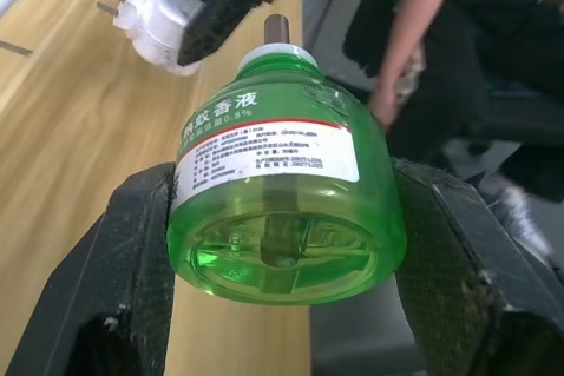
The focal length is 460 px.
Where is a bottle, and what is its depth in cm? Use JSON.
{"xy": [276, 197], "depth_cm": 7.2}
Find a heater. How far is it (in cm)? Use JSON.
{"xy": [158, 26], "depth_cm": 31.0}
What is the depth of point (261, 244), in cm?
8.0
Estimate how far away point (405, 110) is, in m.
0.927
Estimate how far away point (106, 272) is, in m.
0.062
